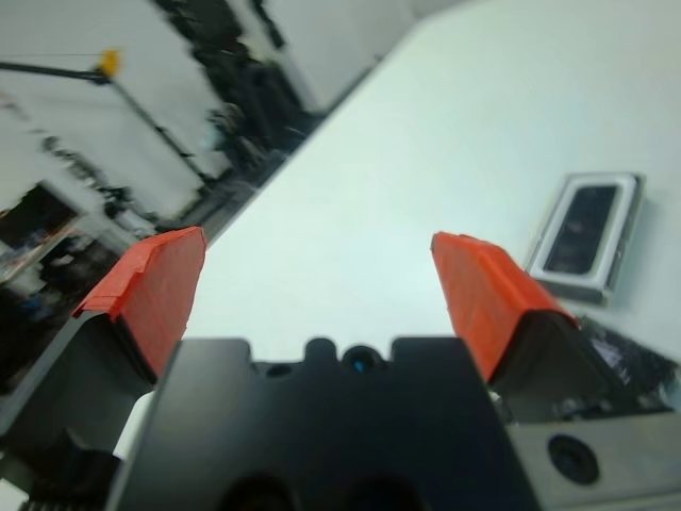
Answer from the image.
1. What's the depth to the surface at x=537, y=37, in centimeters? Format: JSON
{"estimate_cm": 47.9}
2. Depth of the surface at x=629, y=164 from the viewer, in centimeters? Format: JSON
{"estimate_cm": 25.7}
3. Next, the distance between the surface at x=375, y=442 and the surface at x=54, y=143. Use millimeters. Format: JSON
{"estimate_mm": 3577}
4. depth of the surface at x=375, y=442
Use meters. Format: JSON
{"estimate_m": 0.044}
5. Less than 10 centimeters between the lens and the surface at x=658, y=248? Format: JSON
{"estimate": false}
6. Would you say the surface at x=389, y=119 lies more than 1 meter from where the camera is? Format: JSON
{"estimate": false}
